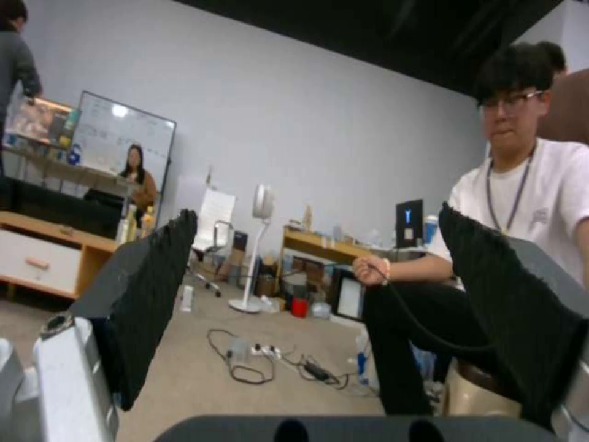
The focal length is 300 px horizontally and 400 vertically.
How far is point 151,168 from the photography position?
14.240ft

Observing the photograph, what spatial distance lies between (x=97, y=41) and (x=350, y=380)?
5095 mm

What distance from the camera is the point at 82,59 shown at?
4475mm

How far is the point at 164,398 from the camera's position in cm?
126.7

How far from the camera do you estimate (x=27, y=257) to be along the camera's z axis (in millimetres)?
1583

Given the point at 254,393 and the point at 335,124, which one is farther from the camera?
the point at 335,124

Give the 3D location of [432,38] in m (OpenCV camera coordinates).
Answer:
(2.269, -2.265, 5.026)

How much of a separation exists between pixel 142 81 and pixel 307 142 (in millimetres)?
2616

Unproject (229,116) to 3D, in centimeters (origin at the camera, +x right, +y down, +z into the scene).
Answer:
(-105.6, -118.9, 462.4)

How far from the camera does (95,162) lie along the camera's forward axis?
9.181 ft

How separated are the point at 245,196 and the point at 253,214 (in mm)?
1548

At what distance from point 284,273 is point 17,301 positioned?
8.555 feet

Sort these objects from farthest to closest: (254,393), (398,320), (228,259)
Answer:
1. (228,259)
2. (254,393)
3. (398,320)

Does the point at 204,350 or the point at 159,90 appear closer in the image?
the point at 204,350

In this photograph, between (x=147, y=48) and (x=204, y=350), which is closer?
(x=204, y=350)

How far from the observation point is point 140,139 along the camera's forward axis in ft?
14.35

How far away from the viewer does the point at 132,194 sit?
10.641 ft

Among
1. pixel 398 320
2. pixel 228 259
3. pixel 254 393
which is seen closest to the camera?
pixel 398 320

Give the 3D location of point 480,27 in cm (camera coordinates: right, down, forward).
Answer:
(276.8, -217.8, 454.5)

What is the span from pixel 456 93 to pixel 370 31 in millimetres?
1654

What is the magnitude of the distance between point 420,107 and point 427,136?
1.276 feet

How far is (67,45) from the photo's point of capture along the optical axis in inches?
175.67

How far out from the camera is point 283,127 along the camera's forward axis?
468.4 centimetres
